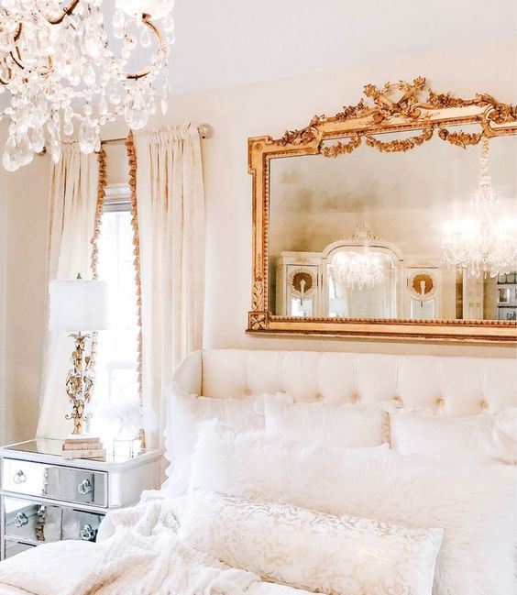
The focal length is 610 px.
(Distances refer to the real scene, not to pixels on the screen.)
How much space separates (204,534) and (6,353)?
2.13 meters

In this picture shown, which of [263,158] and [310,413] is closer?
[310,413]

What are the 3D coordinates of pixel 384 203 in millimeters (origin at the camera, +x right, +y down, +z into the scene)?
(559, -419, 2705)

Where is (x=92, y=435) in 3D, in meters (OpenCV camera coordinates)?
(-0.83, 0.68, 3.04)

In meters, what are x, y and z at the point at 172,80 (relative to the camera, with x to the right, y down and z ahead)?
(-0.43, -1.10, 3.09)

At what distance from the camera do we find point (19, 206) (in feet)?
11.8

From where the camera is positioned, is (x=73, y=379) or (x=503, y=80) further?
(x=73, y=379)

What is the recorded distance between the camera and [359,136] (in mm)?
2746

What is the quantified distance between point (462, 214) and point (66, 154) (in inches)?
87.0

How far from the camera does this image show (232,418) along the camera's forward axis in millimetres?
2611

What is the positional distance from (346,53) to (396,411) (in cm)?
158

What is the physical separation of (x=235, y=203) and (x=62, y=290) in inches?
37.5

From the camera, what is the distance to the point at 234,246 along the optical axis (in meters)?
3.06

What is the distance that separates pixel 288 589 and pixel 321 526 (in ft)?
0.65

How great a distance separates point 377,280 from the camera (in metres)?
2.70

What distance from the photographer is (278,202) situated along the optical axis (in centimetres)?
294

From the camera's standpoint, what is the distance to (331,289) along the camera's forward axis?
2.79 m

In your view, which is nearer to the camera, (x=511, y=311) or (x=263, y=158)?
(x=511, y=311)

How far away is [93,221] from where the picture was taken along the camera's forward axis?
3.41 meters

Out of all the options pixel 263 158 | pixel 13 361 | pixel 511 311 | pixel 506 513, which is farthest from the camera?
pixel 13 361

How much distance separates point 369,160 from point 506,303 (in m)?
0.86

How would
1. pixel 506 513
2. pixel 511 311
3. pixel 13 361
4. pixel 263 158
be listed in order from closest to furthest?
pixel 506 513 < pixel 511 311 < pixel 263 158 < pixel 13 361

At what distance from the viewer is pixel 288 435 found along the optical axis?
7.88 ft
